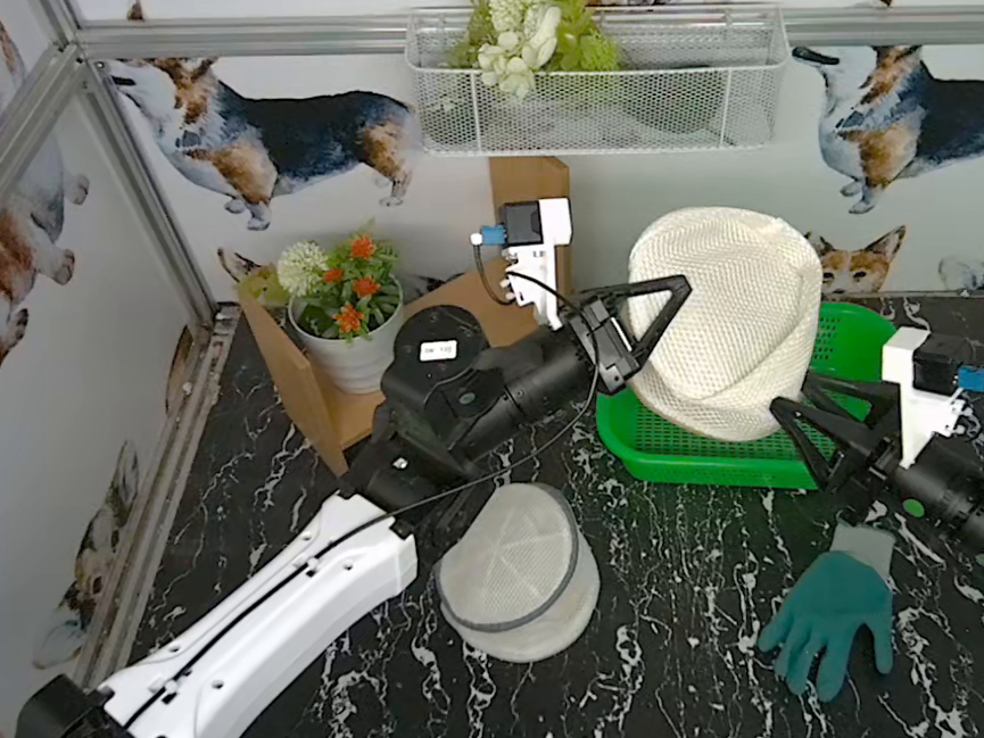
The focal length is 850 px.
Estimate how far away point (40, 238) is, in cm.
89.2
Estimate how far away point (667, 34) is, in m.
0.93
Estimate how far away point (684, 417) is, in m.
0.72
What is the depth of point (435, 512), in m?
0.54
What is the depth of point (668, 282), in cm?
61.8
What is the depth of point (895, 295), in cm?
126.9
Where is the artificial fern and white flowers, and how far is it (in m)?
(528, 23), 0.807 m
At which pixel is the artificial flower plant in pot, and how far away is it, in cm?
(346, 288), 94.4 cm
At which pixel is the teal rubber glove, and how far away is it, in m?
(845, 591), 0.950 m
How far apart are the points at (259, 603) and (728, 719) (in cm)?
55.3
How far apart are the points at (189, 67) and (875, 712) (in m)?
1.04
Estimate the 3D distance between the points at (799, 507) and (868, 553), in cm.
9.4
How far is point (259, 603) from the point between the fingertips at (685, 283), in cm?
35.7
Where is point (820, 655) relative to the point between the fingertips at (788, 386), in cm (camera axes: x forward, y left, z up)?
23.5, -9.3, -28.7
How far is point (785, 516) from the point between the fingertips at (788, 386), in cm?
39.3
